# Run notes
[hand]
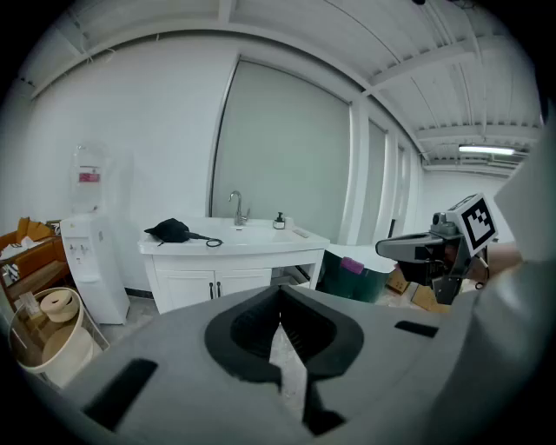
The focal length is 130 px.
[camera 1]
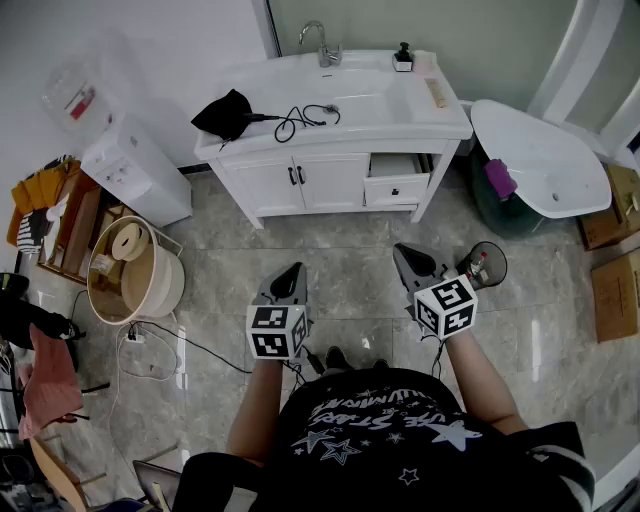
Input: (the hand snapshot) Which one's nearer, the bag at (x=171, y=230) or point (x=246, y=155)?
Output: bag at (x=171, y=230)
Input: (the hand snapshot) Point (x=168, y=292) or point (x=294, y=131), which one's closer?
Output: point (x=168, y=292)
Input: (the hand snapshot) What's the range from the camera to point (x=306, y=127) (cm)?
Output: 123.1
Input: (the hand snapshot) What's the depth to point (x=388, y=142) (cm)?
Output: 161.2
